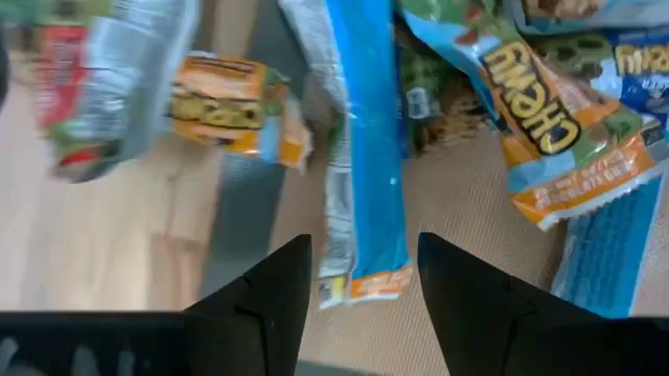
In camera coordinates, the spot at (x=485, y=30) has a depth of 10 cm.
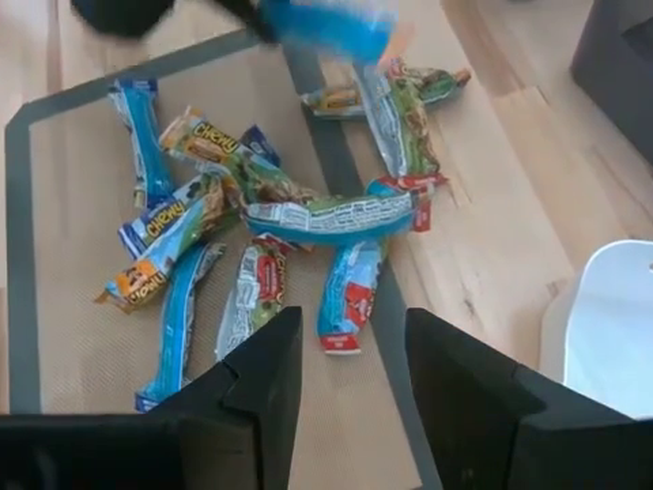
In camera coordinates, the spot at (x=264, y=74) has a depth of 39 cm.
